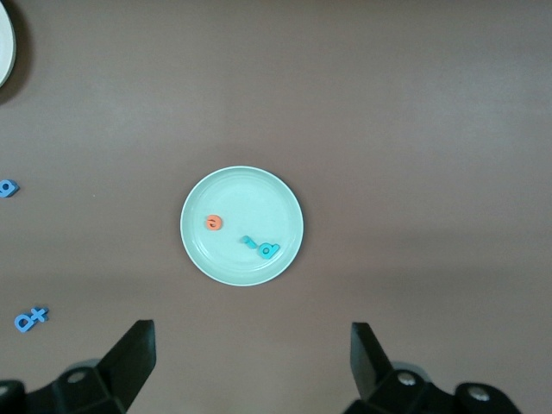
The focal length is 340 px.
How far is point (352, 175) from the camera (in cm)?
55.0
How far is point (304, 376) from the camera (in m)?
0.61
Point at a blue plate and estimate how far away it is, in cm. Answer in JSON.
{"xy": [255, 243], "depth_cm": 56.3}
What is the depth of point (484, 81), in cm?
52.5
